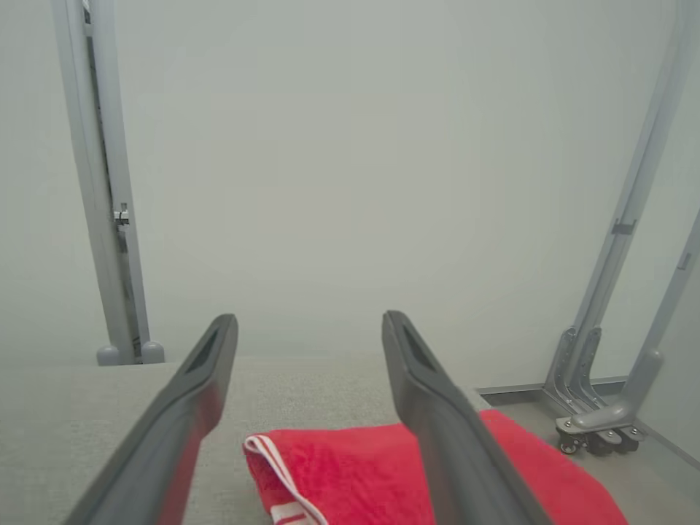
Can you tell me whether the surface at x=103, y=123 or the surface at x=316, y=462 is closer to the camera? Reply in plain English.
Of the surface at x=103, y=123 and the surface at x=316, y=462, the lower depth value goes to the surface at x=316, y=462.

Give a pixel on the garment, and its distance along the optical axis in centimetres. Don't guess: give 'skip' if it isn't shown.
x=348, y=466, 19.4 cm

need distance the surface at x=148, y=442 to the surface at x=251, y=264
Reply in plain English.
Straight-line distance, the surface at x=148, y=442 to the surface at x=251, y=264: 60.6 cm.

